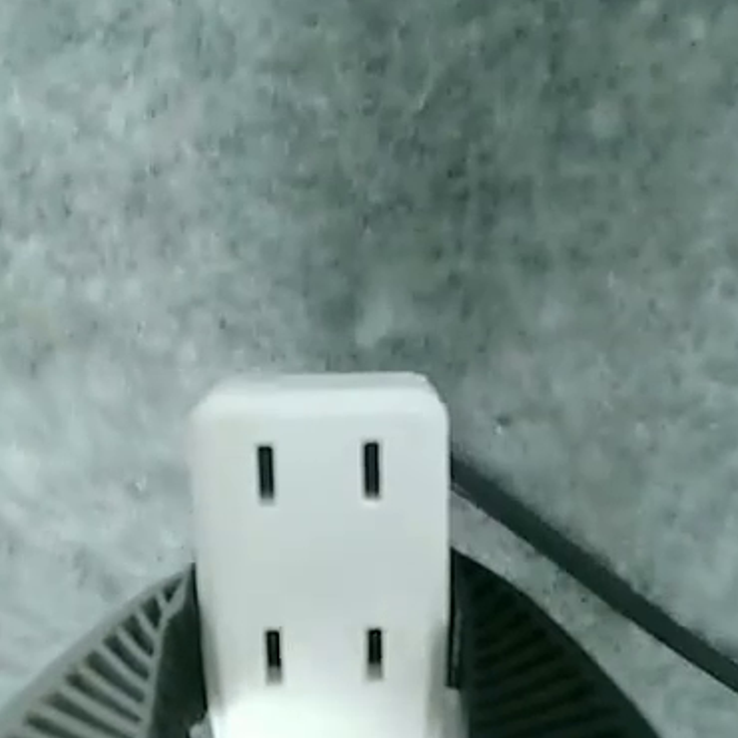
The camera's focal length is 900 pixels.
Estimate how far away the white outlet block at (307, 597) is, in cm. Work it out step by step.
Actual size ~ 3.2 cm
Opposite edges: (199, 600), (450, 594)
Apparent size = sqrt((450 - 199)**2 + (600 - 594)**2) = 251 px
Depth = focal length * actual size / apparent size = 900 * 3.2 / 251 = 11.5 cm
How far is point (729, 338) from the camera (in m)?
0.152
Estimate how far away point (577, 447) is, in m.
0.163
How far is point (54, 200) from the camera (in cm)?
14.4
